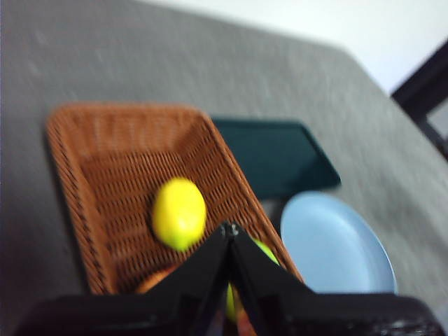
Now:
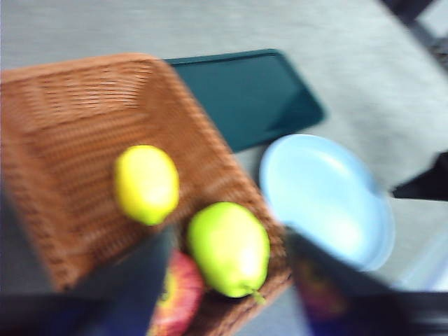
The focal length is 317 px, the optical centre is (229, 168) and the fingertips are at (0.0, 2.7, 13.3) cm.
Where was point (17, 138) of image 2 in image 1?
[77, 158]
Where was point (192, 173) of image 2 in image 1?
[218, 211]
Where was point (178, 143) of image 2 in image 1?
[209, 184]
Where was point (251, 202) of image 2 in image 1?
[273, 243]
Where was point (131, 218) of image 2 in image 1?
[163, 240]
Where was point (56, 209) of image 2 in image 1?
[97, 223]
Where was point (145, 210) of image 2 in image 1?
[178, 234]
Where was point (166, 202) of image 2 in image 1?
[195, 231]
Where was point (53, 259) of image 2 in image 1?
[95, 262]
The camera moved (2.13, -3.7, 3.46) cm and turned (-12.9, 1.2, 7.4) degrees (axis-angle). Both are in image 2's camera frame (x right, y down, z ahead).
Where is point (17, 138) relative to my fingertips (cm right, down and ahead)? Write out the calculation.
Match in image 1: (77, 158)
Lens distortion: small
Corrected for the turn = (77, 158) rotated by (12.9, -1.2, -7.4) degrees = (60, 106)
Parallax in x = 60 - 17 = 43 px
Pixels from centre = 60 - 229 = -169 px
Depth = (focal length * move right - pixels from centre * move ahead) / parallax = (317 * 2.13 - (-169) * 3.46) / 43 = (675.21 - (-584.74)) / 43 = 1259.95 / 43 = 29.3 cm
Right of the camera ≈ -19.4 cm
Down from the camera ≈ -2.7 cm
Offset = (right, down, depth) - fingertips = (-19.4, -2.7, 29.3) - (0.0, 2.7, 13.3) = (-19.4, -5.4, 16.0) cm
Between the fingers? no
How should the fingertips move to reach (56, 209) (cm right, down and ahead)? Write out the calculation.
Match in image 1: (97, 223)
Lens distortion: small
Corrected for the turn = (97, 223) rotated by (12.9, -1.2, -7.4) degrees = (95, 168)
Parallax in y = 168 - 209 = -41 px
Pixels from centre = 168 - 168 = 0 px
Depth = (focal length * move down - pixels from centre * move ahead) / parallax = (317 * (-3.7) - 0 * 3.46) / (-41) = (-1172.9 - 0) / (-41) = -1172.9 / (-41) = 28.6 cm
Right of the camera ≈ -15.5 cm
Down from the camera ≈ 3.7 cm
Offset = (right, down, depth) - fingertips = (-15.5, 3.7, 28.6) - (0.0, 2.7, 13.3) = (-15.5, 1.0, 15.3) cm
Between the fingers? no
